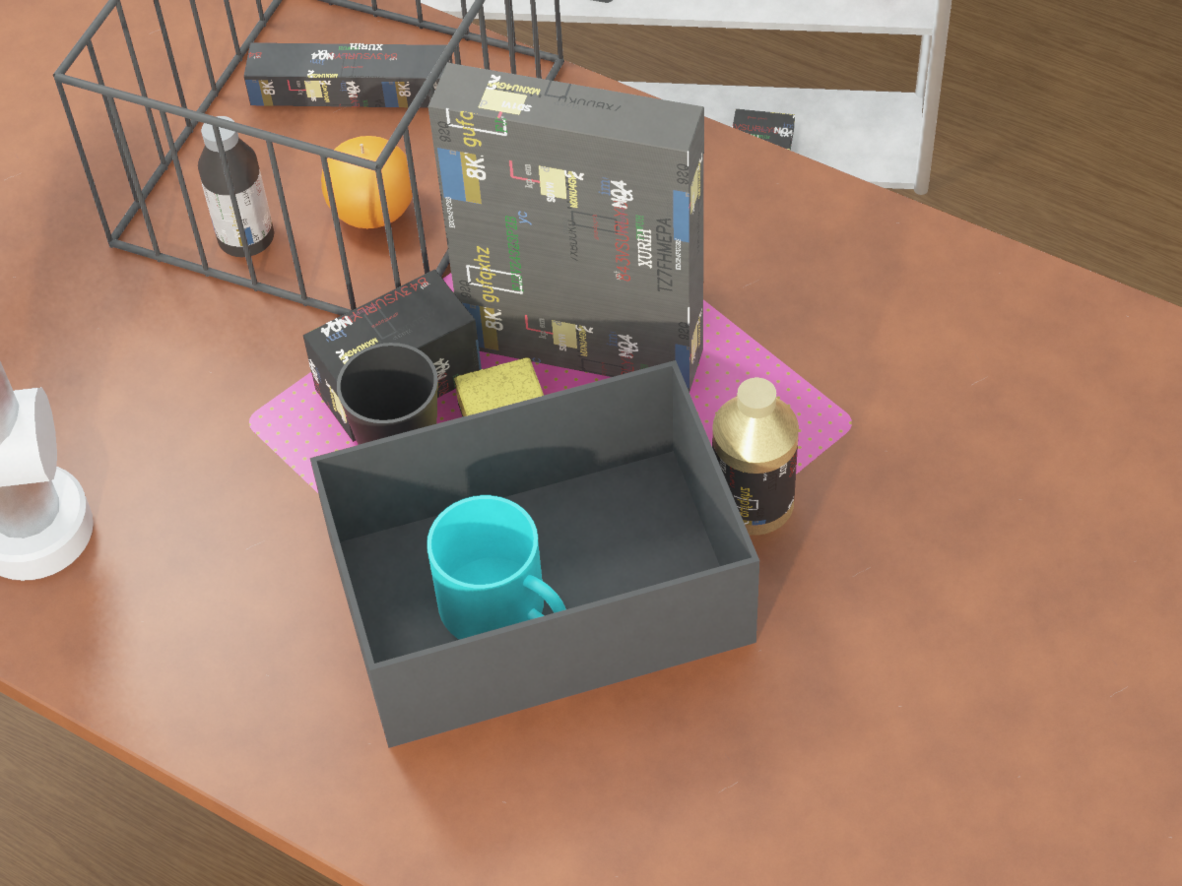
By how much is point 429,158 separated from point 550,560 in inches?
18.34

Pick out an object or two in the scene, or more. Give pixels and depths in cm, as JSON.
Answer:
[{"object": "box", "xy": [339, 74], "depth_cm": 207.5}, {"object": "mug", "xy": [486, 557], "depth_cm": 179.2}]

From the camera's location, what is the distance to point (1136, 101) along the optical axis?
3.351 metres

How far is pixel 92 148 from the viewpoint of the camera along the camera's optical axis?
2088mm

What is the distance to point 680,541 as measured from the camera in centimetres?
179.9

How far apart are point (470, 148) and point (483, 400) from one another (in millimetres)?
236

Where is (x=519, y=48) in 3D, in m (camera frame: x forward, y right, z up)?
(2.132, -0.069, 0.381)

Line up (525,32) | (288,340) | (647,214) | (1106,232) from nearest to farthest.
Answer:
(647,214) → (288,340) → (1106,232) → (525,32)

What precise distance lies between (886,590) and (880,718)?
0.117m

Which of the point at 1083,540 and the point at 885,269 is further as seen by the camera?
the point at 885,269

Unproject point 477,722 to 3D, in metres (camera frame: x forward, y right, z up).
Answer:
(1.712, -0.088, -0.217)

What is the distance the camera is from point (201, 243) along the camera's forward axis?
6.412ft

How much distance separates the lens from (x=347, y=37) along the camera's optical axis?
2.162 m

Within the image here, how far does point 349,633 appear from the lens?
5.789 ft

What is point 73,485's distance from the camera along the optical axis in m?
1.817

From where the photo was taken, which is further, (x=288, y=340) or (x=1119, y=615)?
(x=288, y=340)

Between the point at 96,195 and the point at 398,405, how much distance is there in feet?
1.166

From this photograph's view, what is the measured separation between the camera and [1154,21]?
3.451 metres
